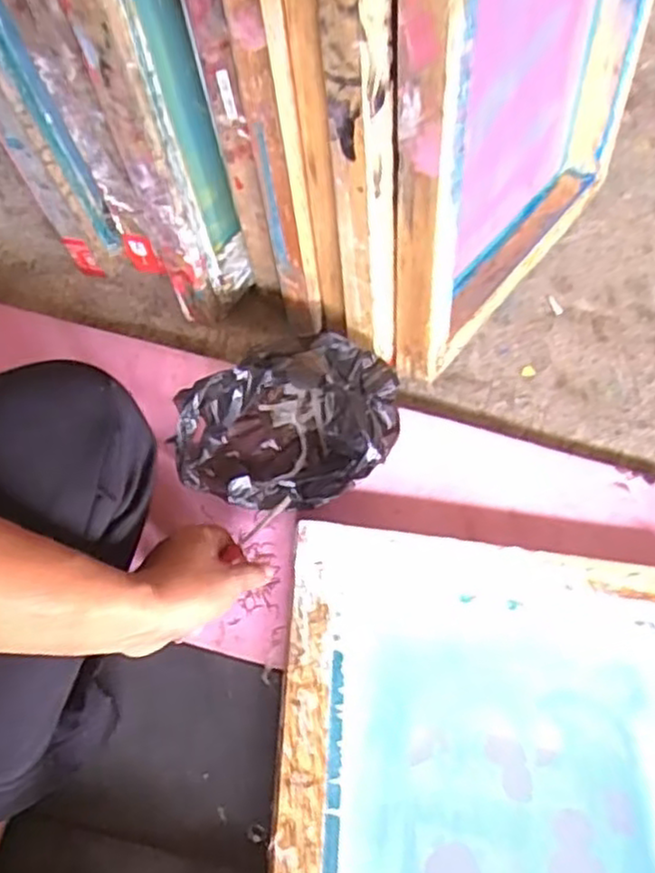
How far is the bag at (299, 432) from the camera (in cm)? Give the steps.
Opposite edges: (176, 425), (400, 423)
Actual size ≈ 19.7 cm
Size in pixels = √((400 - 176)² + (425 - 423)²) = 224 px
Focal length ≈ 710 px
Depth = focal length × actual size / size in pixels = 710 × 19.7 / 224 = 62.4 cm
